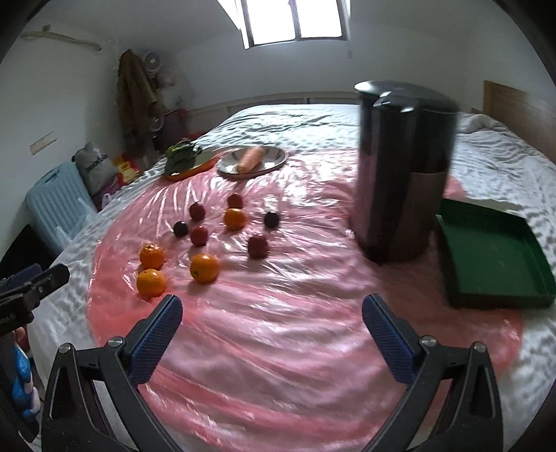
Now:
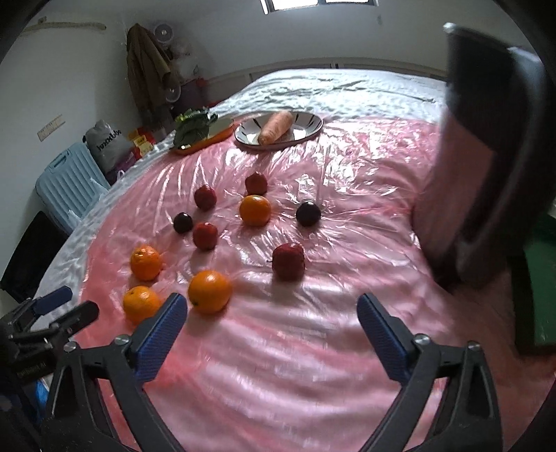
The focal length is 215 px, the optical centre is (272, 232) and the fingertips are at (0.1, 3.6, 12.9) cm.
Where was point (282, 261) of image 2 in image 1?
[253, 246]
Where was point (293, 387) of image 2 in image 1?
[263, 316]
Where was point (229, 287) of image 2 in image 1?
[217, 265]
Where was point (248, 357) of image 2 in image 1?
[232, 301]
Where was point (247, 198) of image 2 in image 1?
[228, 210]
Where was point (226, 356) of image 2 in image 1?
[217, 304]
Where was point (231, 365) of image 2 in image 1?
[221, 309]
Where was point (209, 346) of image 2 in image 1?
[205, 299]
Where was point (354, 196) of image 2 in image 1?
[304, 207]
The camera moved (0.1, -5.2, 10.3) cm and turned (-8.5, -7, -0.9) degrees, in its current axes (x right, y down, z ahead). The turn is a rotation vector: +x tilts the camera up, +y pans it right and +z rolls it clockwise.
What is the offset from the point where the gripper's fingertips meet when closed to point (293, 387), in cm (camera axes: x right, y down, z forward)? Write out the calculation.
In image 1: (263, 316)
Lens distortion: too large to triangulate
Depth ≈ 12.0 cm
Right of the camera ≈ 1.4 cm
Down from the camera ≈ 10.8 cm
From the fingertips = (right, down, depth) − fingertips = (1.4, 10.8, 12.0) − (0.1, 3.6, 12.9) = (1.3, 7.2, -0.9) cm
Is that point where the fingertips would close? no
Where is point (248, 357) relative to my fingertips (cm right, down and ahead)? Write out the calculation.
In image 1: (232, 301)
Lens distortion: too large to triangulate
Depth ≈ 14.4 cm
Right of the camera ≈ -1.8 cm
Down from the camera ≈ 9.5 cm
From the fingertips = (right, down, depth) − fingertips = (-1.8, 9.5, 14.4) − (0.1, 3.6, 12.9) = (-1.9, 5.9, 1.5) cm
Is that point where the fingertips would close? no
